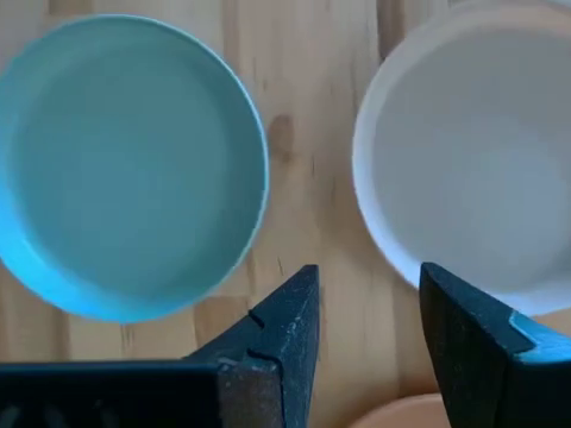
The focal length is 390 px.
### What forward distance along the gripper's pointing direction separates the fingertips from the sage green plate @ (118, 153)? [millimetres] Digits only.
152

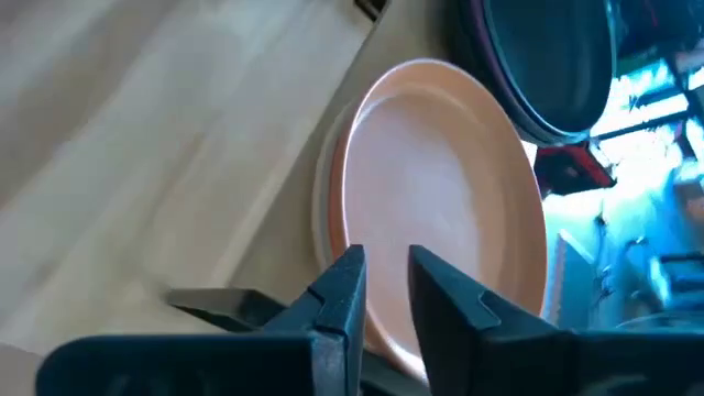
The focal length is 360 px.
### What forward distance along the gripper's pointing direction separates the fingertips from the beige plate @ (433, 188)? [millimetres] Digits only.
139

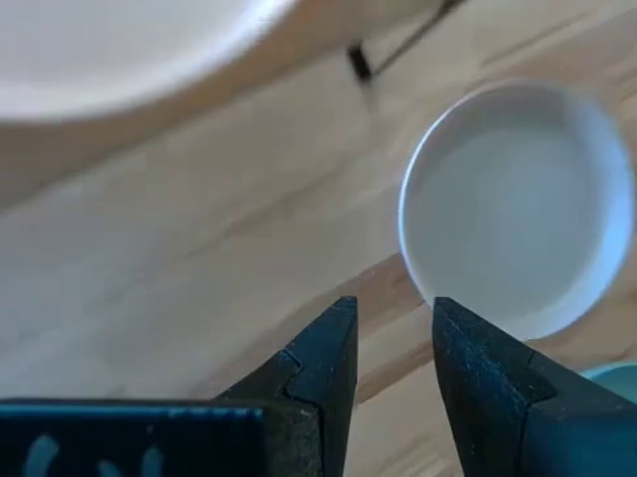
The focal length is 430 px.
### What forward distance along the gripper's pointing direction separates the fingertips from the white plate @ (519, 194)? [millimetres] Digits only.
222

